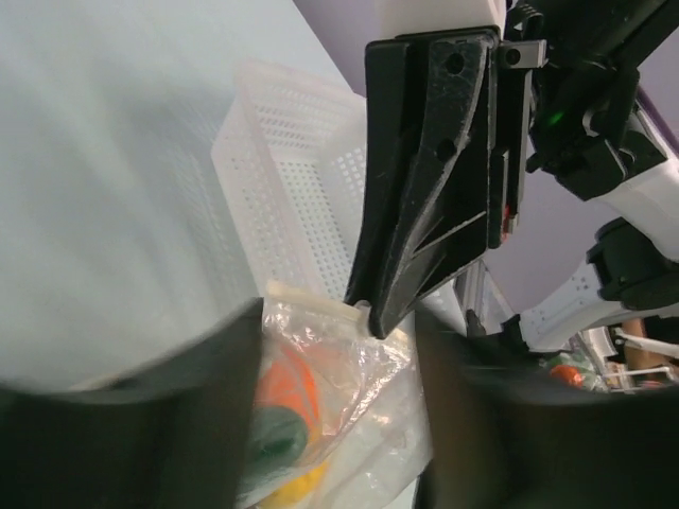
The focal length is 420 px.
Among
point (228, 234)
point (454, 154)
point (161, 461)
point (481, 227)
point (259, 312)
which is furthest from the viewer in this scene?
point (228, 234)

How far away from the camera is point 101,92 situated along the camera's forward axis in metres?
0.362

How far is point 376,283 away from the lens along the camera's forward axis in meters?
0.168

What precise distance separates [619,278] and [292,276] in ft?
1.175

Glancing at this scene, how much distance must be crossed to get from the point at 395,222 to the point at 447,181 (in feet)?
0.094

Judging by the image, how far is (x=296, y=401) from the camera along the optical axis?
136mm

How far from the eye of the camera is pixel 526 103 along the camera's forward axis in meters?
0.170

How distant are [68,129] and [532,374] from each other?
1.229 feet

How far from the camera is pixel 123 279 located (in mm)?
315

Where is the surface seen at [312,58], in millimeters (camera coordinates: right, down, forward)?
(-49, -337, 703)

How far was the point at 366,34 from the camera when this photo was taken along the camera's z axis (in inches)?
30.53

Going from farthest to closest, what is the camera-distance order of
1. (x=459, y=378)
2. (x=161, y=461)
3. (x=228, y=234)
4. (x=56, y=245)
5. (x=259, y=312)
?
(x=228, y=234) → (x=56, y=245) → (x=259, y=312) → (x=459, y=378) → (x=161, y=461)

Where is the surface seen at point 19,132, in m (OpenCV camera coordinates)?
(-0.235, -0.090, 0.297)

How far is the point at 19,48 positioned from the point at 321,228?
1.120 ft

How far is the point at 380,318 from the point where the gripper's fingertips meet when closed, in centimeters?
2.2

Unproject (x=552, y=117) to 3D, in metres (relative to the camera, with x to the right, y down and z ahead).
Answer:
(0.127, -0.083, 0.244)

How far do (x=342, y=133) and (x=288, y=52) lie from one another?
0.634 ft

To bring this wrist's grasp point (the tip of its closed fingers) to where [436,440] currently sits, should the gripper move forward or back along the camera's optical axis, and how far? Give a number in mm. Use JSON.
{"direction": "back", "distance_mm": 40}

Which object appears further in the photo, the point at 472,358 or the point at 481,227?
the point at 481,227

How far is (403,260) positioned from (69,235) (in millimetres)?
261

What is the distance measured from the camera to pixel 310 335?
14.1cm

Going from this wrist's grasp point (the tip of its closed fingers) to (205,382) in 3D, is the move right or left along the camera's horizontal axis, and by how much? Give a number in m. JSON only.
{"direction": "left", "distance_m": 0.025}

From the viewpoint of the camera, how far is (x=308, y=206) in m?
0.535

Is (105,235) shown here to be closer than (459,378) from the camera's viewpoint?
No

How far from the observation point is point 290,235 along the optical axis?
0.342 meters

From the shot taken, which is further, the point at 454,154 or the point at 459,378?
the point at 454,154

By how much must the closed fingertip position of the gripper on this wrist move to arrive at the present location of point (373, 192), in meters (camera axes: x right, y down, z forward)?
(0.016, -0.044, 0.027)
